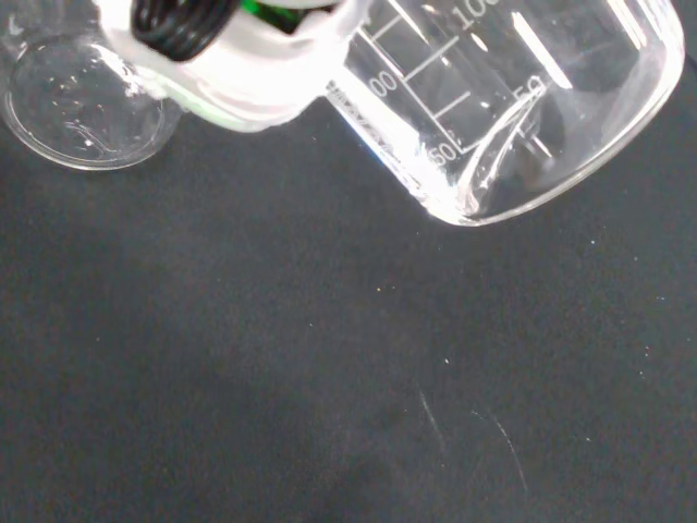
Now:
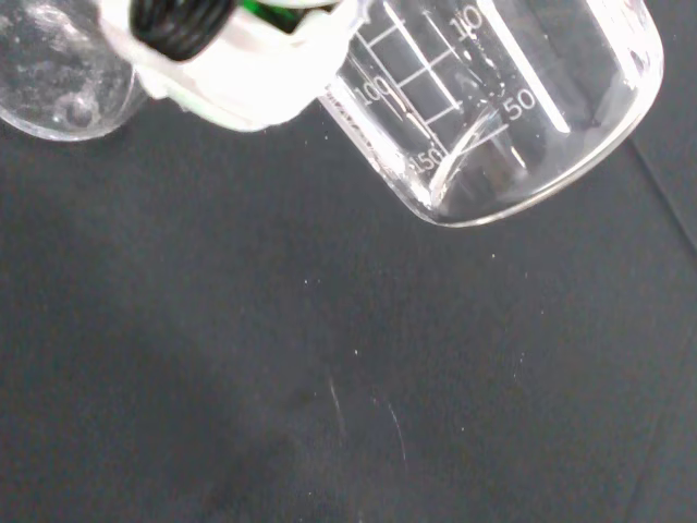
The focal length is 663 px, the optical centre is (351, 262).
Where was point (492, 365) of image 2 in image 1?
[613, 364]
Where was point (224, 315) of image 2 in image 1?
[292, 332]
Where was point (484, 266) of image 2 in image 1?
[583, 254]
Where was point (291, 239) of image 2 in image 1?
[355, 245]
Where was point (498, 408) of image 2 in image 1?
[628, 412]
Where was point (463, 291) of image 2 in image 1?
[563, 284]
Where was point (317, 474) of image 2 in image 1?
[420, 501]
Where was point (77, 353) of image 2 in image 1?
[137, 384]
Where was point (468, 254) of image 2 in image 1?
[562, 243]
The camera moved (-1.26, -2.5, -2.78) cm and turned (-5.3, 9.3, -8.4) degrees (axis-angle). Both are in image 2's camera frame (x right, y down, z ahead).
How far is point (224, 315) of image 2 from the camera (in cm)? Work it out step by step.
Same point in image 1: (292, 332)
Lens distortion: small
Corrected for the turn = (292, 332) rotated by (5.3, -9.3, 8.4) degrees = (176, 254)
Disparity in y = 254 − 315 = -61 px
Pixels from centre = 254 − 262 = -8 px
Depth = (focal length × move down − pixels from centre × move ahead) ÷ disparity = (663 × (-2.5) − (-8) × (-2.78)) ÷ (-61) = (-1657.5 − 22.24) ÷ (-61) = -1679.74 ÷ (-61) = 27.5 cm
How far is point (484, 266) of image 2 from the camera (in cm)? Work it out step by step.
Same point in image 1: (583, 254)
Lens distortion: small
Corrected for the turn = (583, 254) rotated by (5.3, -9.3, 8.4) degrees = (472, 219)
Disparity in y = 219 − 266 = -47 px
Pixels from centre = 219 − 262 = -43 px
Depth = (focal length × move down − pixels from centre × move ahead) ÷ disparity = (663 × (-2.5) − (-43) × (-2.78)) ÷ (-47) = (-1657.5 − 119.54) ÷ (-47) = -1777.04 ÷ (-47) = 37.8 cm
